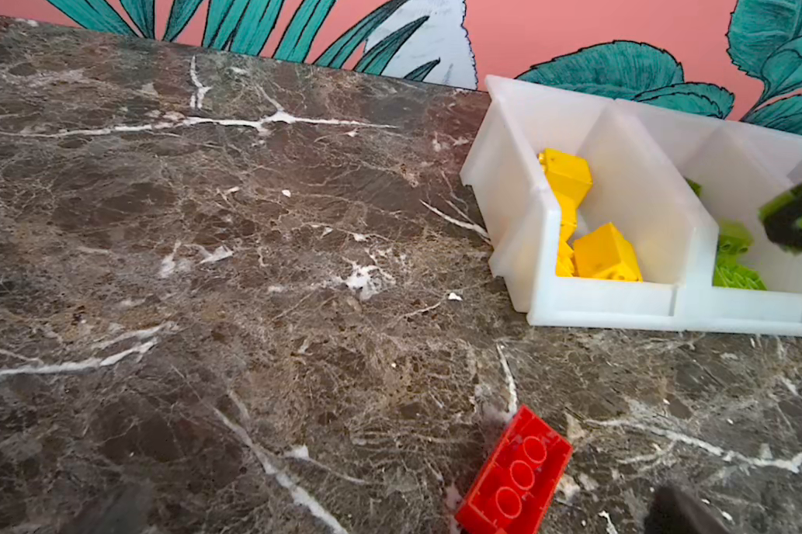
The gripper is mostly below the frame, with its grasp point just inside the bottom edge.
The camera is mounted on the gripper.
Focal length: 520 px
Prompt: from the fingertips, is the yellow lego at (605, 254) under 19 cm away
Reply YES or NO.
Response: NO.

